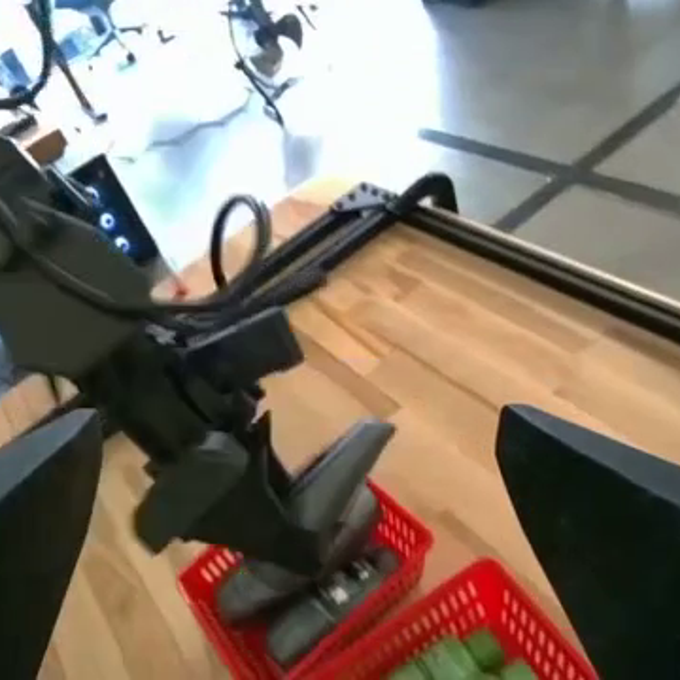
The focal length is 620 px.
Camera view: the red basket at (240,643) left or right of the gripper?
left
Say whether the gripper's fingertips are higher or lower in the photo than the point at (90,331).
lower
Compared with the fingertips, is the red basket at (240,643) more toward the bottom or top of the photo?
bottom
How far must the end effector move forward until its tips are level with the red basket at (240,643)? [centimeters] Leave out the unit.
21.3
